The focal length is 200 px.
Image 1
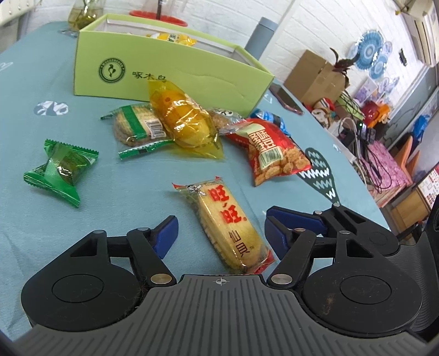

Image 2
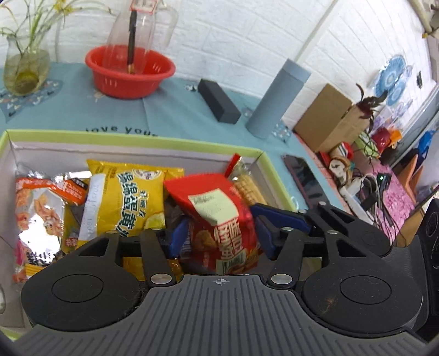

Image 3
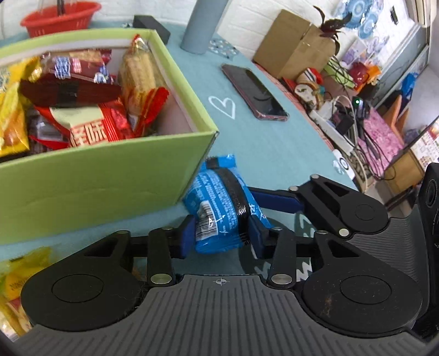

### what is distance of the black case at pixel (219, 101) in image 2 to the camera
Depth: 42.7 centimetres.

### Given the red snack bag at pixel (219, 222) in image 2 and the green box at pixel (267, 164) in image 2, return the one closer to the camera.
Closer: the red snack bag

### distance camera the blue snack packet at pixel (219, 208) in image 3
It's 14.4 centimetres away.

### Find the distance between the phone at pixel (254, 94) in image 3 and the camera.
Estimated at 33.5 centimetres.

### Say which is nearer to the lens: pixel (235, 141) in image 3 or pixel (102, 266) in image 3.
The nearer one is pixel (102, 266) in image 3.

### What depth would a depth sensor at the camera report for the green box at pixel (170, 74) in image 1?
Estimated at 23.6 centimetres.

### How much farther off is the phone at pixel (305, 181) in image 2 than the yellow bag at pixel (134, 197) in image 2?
Just about 26.8 centimetres.

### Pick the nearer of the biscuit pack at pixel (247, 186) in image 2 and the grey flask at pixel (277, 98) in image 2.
It's the biscuit pack.

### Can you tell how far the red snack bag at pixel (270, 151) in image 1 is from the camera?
Somewhere near 23.5 centimetres.

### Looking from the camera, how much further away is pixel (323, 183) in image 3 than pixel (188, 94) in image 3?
Roughly 4.5 centimetres farther from the camera.

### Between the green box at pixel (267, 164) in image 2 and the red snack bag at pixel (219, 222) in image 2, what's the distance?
roughly 11.8 centimetres

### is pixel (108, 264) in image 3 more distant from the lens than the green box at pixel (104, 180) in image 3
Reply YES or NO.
NO.

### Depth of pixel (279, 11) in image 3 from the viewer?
Estimated at 55.9 centimetres.

